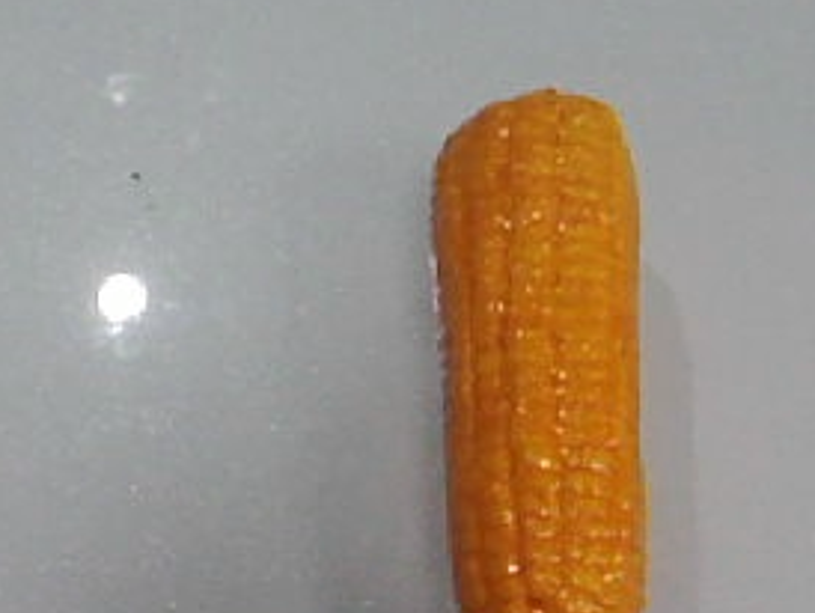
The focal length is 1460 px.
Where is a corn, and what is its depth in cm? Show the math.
Pixel: (533, 183)
Endpoints: (447, 417), (638, 413)
Size in pixels = sqrt((638 - 447)**2 + (417 - 413)**2) = 191 px
Actual size ~ 3.7 cm
Distance = focal length * actual size / size in pixels = 1460 * 3.7 / 191 = 28.3 cm
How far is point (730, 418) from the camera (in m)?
0.320
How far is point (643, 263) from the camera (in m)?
0.335
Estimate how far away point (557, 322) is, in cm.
28.5
